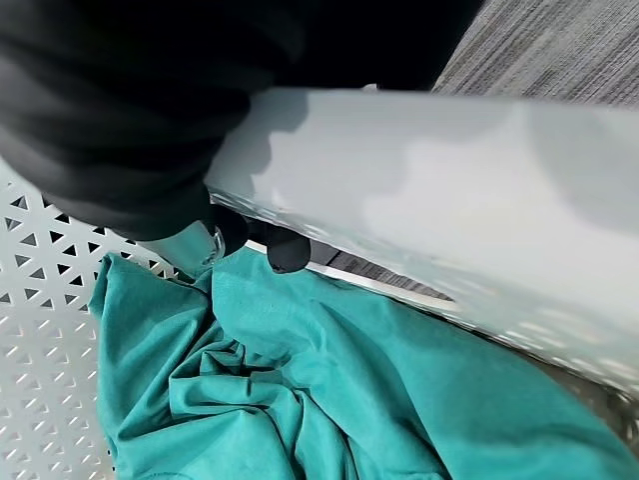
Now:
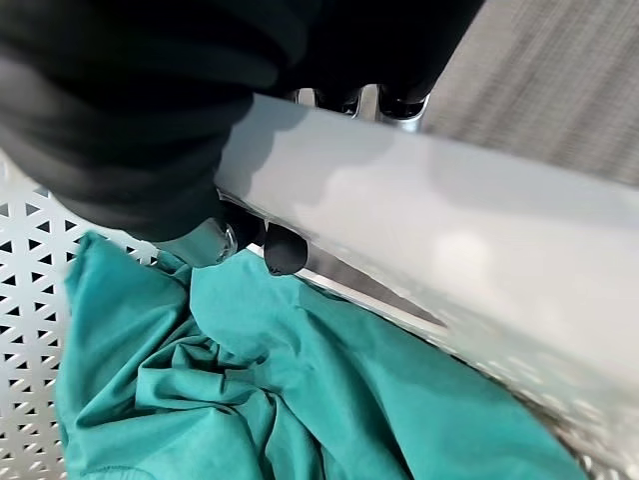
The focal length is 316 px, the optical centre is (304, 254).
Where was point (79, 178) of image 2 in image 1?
on the gripper
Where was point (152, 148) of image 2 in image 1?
on the gripper
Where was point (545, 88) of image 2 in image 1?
out of view
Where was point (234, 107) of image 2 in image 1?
on the gripper
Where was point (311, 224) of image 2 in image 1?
moved
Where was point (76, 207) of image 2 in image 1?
on the gripper
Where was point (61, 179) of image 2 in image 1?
on the gripper
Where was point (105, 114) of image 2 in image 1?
on the gripper
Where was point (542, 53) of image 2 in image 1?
out of view
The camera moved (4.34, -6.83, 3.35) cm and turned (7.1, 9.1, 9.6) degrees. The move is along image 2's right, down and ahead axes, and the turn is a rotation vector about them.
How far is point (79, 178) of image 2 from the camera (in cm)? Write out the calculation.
In image 1: it moves with the camera, so can't triangulate
Estimated depth: about 5.8 cm
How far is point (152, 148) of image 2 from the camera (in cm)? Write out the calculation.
In image 1: it moves with the camera, so can't triangulate
Estimated depth: about 5.7 cm
